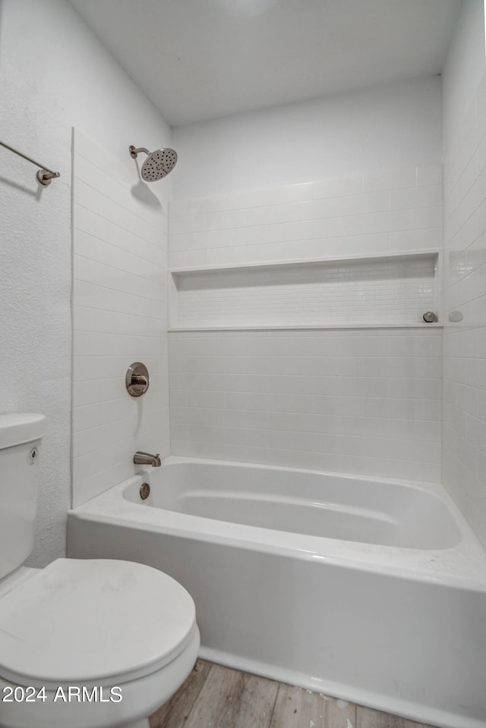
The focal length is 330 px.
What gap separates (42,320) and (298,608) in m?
1.33

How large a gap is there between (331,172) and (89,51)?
124 centimetres

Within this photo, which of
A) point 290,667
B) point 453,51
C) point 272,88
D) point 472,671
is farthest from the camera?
point 272,88

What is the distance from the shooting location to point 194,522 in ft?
4.05

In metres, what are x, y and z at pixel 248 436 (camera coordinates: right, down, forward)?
(0.03, 0.42, 1.94)

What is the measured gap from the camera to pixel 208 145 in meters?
2.01

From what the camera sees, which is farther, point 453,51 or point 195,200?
point 195,200

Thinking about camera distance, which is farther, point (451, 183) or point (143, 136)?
point (143, 136)

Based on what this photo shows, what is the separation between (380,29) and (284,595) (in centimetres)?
226

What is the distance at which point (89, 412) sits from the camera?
1.44 metres

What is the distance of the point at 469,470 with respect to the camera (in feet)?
4.05

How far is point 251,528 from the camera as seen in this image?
119 centimetres

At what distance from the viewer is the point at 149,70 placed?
1.65 meters

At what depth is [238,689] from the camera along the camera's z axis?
1077 millimetres

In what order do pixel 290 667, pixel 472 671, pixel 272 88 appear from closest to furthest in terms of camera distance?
1. pixel 472 671
2. pixel 290 667
3. pixel 272 88

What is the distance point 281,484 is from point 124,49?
7.50ft

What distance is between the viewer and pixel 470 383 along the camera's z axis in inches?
47.9

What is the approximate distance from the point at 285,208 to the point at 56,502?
1793 mm

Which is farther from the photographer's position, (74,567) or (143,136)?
(143,136)

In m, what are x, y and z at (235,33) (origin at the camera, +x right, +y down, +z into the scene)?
(-0.03, -1.45, 1.45)

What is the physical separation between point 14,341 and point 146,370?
743 millimetres

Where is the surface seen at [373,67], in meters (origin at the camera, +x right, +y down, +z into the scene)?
(0.64, -1.45, 1.62)

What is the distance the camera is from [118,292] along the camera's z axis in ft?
5.31
